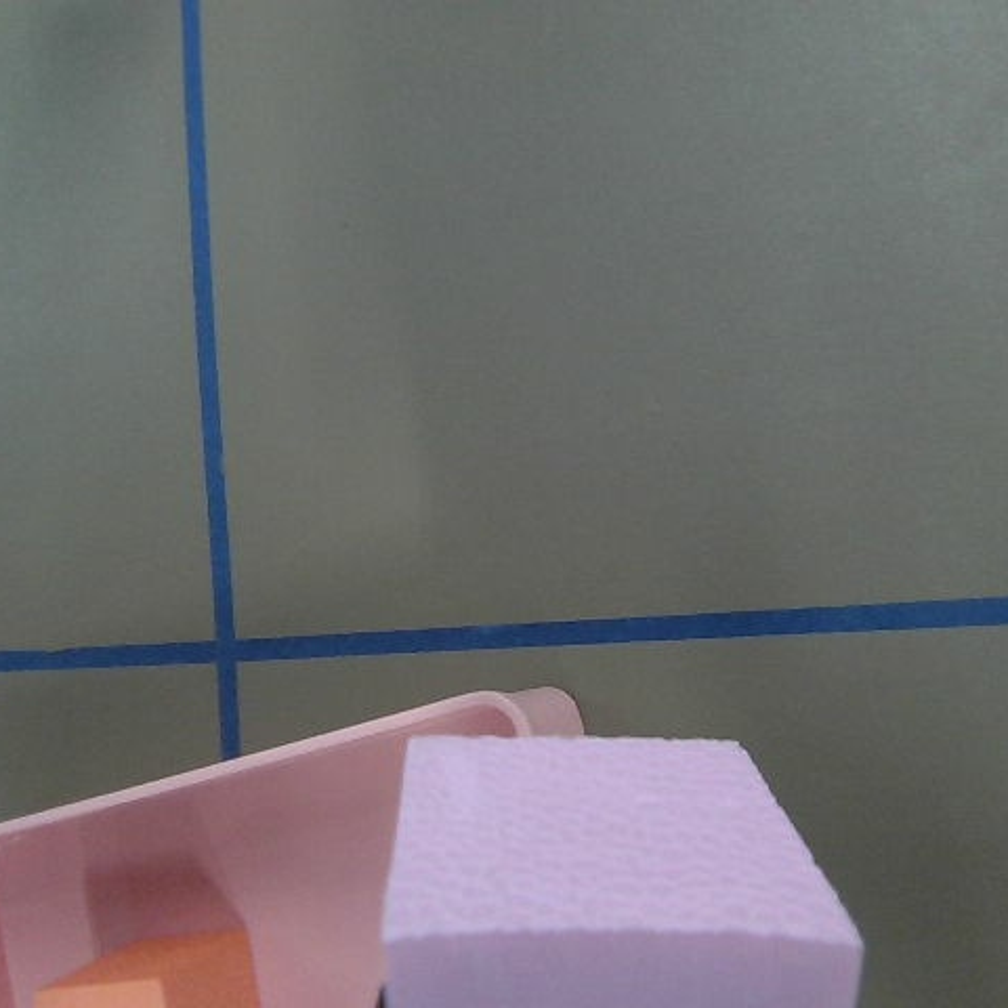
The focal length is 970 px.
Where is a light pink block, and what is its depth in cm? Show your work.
Location: (576, 872)
Endpoints: (391, 872), (820, 872)
Apparent size = 820 − 391 = 429 px
True size ≈ 4.6 cm
Depth = focal length × true size / apparent size = 970 × 4.6 / 429 = 10.4 cm
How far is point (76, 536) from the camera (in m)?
0.47
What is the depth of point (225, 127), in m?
0.46
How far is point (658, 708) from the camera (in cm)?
38.4
